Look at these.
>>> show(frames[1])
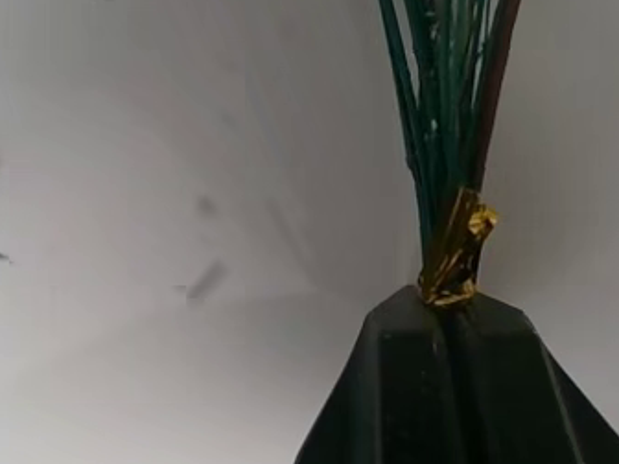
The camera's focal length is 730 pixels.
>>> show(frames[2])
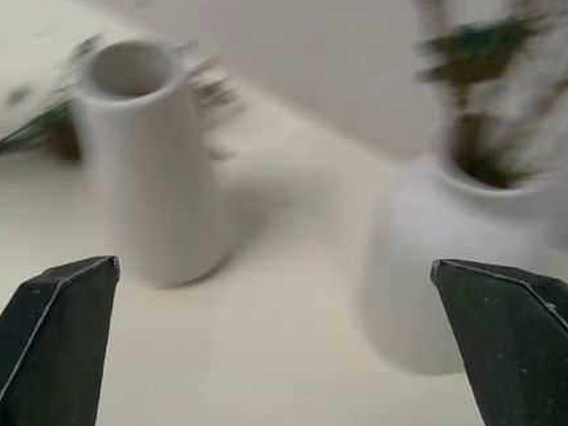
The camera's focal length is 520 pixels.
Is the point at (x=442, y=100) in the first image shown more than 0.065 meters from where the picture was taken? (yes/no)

yes

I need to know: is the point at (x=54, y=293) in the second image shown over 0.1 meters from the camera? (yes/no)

no

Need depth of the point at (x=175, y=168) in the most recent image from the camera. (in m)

0.273 meters

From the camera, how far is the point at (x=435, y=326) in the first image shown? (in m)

0.082 meters

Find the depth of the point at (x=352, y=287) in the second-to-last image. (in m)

0.108 meters

